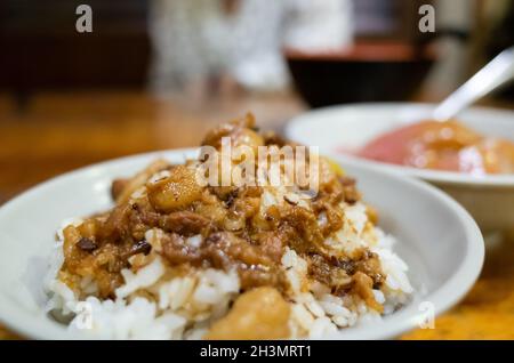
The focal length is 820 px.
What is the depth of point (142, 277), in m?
0.413
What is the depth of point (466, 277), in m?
0.399
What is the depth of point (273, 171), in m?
0.467
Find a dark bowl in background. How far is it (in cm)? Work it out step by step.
Position in the image: (360, 73)
Endpoints: (292, 78), (431, 66)
Span in the image = sqrt((431 - 292)^2 + (78 - 66)^2) = 140 px
Real span ≈ 15.0 cm
Distance from the camera = focal length * real span / span in the image = 820 * 15.0 / 140 = 87.9 cm
